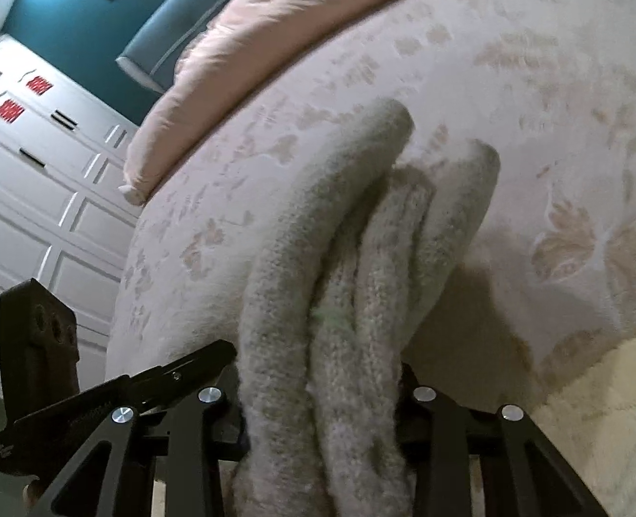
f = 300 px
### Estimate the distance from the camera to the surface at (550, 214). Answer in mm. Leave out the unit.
189

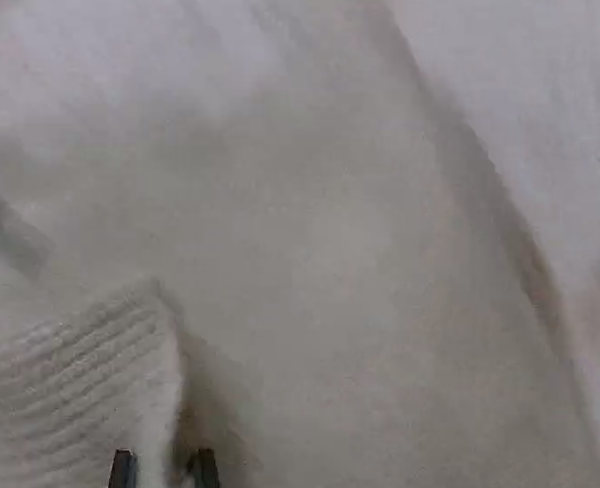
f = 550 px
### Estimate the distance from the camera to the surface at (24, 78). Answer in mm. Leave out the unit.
272

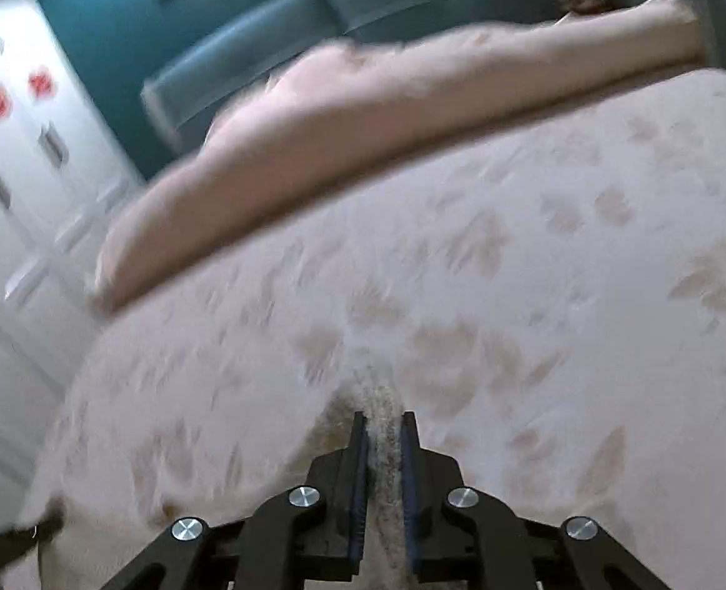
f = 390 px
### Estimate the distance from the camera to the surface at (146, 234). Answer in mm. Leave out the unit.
797

